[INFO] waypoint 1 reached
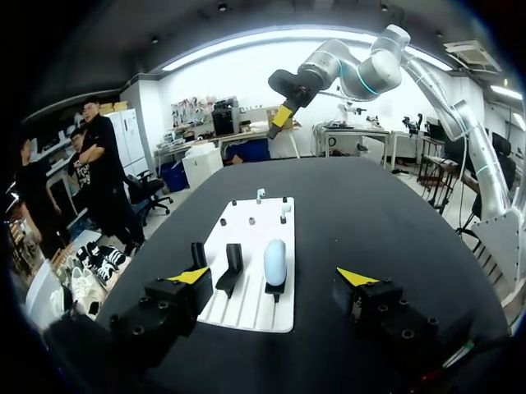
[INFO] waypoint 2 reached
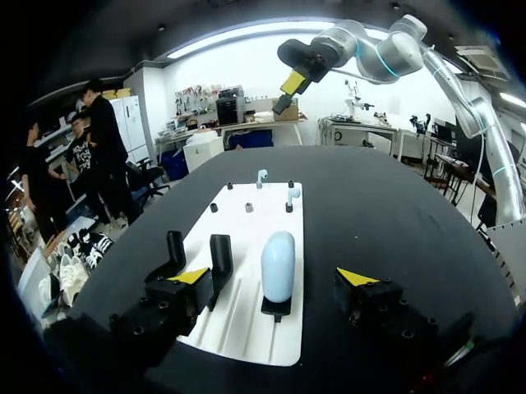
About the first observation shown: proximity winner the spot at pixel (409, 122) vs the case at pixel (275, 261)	The case at pixel (275, 261)
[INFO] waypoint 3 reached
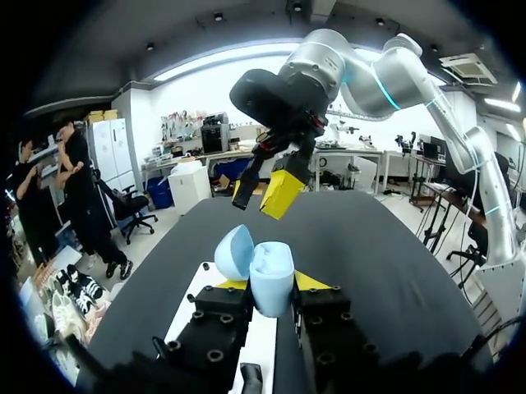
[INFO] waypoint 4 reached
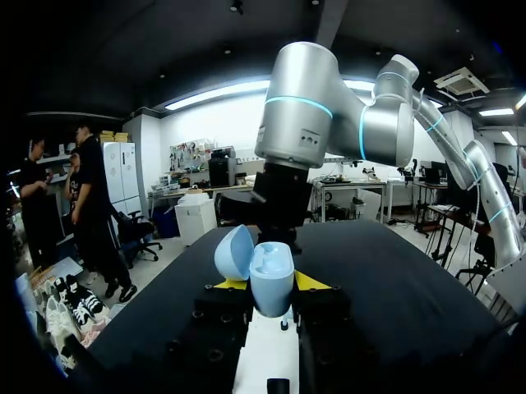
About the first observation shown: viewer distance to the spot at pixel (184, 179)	280 cm
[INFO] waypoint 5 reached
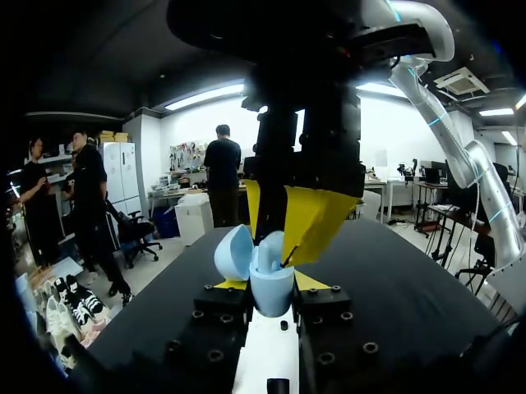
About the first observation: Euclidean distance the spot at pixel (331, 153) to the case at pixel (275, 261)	283 cm
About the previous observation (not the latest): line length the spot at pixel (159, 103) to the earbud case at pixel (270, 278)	400 cm
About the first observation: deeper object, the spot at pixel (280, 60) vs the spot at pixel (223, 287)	The spot at pixel (280, 60)
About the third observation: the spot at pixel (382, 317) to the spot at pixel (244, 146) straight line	256 cm
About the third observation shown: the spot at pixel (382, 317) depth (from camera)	18 cm
